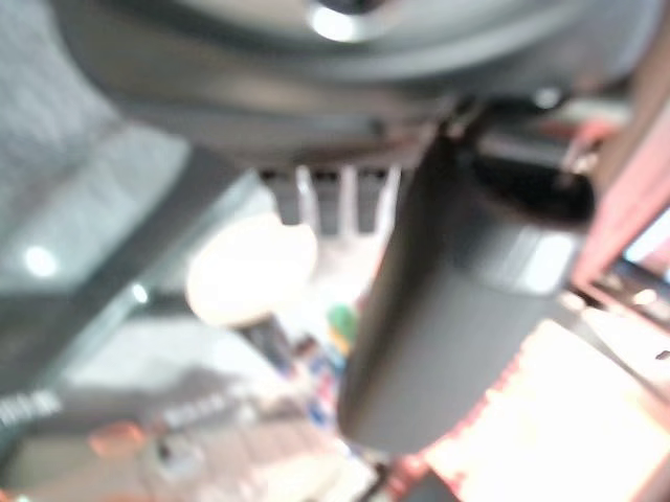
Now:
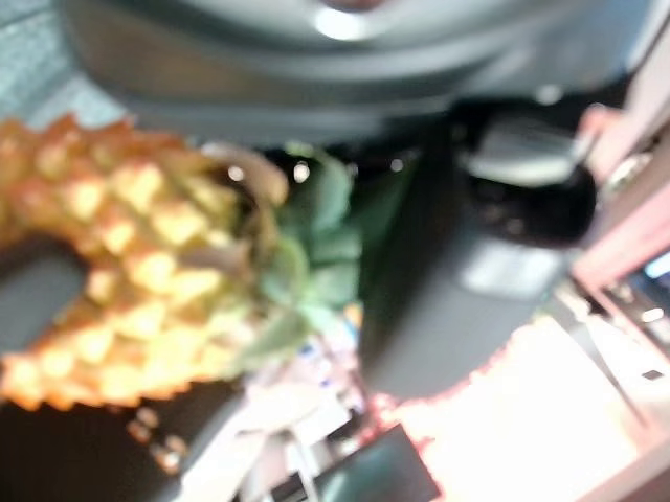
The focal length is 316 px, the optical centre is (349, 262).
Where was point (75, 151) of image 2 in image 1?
moved
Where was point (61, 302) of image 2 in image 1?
out of view
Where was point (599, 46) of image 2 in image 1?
on the gripper
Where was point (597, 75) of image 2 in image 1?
on the gripper
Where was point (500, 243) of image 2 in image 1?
moved
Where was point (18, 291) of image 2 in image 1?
out of view
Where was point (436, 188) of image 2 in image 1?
on the gripper
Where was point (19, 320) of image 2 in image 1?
out of view
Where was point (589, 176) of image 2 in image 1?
on the gripper
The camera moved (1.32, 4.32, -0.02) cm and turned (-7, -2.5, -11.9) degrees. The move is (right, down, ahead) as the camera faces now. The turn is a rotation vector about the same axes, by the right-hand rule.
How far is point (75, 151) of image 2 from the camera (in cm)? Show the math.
Same point in image 1: it moved, so can't triangulate
Estimated depth: about 9.7 cm
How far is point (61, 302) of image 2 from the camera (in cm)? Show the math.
Same point in image 1: out of view, so can't triangulate
Estimated depth: about 9.0 cm
